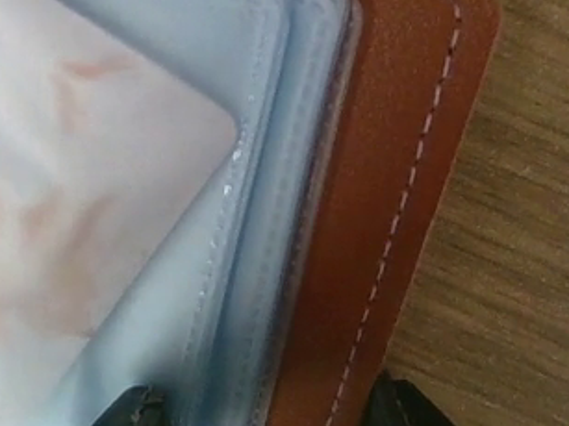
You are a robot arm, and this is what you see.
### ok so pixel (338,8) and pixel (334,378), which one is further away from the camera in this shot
pixel (334,378)

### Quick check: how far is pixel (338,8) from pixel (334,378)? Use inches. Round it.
2

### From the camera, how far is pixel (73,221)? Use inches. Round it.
3

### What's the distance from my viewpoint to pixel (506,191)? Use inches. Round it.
3

